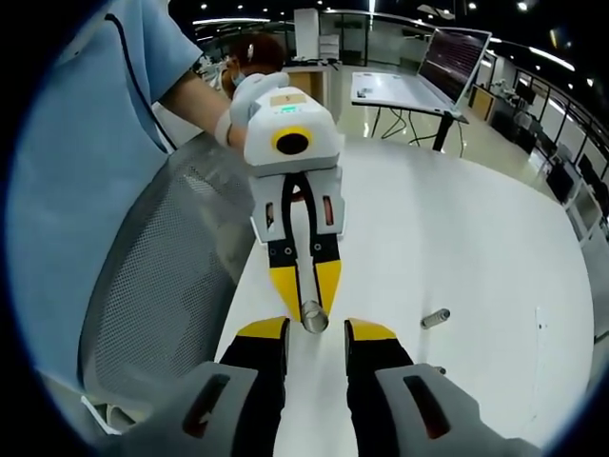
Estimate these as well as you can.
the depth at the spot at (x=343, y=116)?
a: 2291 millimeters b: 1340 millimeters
a: 2291 millimeters
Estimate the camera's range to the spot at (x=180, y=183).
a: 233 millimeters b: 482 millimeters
a: 233 millimeters
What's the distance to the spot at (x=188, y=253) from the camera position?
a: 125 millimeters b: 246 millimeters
b: 246 millimeters
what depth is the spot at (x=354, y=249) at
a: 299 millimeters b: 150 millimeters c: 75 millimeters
a: 299 millimeters
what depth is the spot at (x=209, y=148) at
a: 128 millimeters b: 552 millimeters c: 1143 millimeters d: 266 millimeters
d: 266 millimeters
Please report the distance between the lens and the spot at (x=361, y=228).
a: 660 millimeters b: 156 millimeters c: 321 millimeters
c: 321 millimeters
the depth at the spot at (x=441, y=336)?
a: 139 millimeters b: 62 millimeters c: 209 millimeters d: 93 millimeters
c: 209 millimeters
